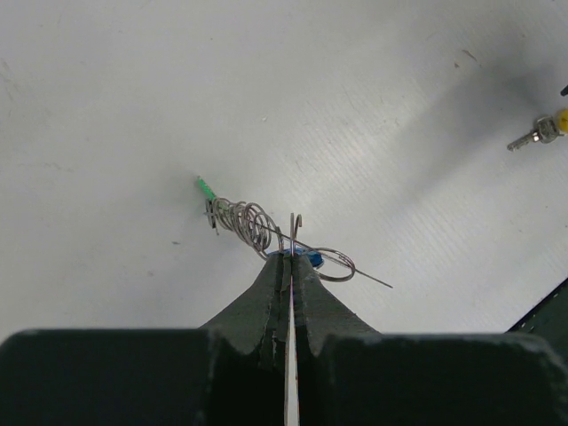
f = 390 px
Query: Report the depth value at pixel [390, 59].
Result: 35.1 centimetres
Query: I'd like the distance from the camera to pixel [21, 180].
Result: 34.1 centimetres
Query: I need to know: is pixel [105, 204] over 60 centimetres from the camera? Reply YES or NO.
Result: NO
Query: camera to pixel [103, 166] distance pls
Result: 34.4 centimetres
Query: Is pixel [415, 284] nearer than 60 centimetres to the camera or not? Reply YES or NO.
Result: YES
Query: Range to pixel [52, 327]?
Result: 34.9 centimetres
